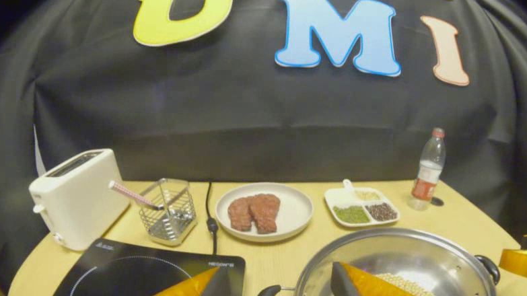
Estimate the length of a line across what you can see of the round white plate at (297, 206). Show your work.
Actual size ~ 22.2 cm
Edges: (215, 212), (313, 212)
Size in the image = 313 - 215 = 98 px
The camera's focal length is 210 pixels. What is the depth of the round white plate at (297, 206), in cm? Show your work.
Distance = focal length * actual size / size in the image = 210 * 22.2 / 98 = 47.6 cm
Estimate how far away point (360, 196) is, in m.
0.529
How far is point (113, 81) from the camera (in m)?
0.451
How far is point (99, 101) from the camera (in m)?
0.468
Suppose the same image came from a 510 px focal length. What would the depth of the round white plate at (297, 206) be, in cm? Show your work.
Distance = focal length * actual size / size in the image = 510 * 22.2 / 98 = 115.5 cm
